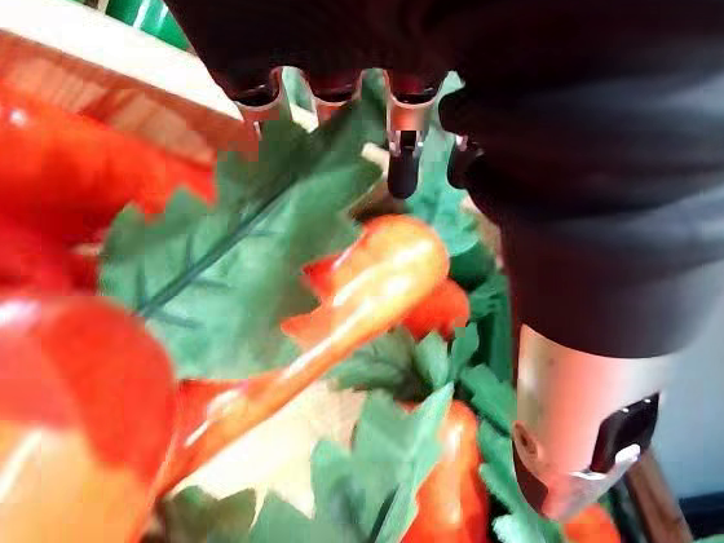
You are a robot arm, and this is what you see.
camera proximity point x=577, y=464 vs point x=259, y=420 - Point x=577, y=464
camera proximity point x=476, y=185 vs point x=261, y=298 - Point x=476, y=185
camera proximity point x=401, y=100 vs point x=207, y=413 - Point x=207, y=413
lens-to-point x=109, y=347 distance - 2.2 in
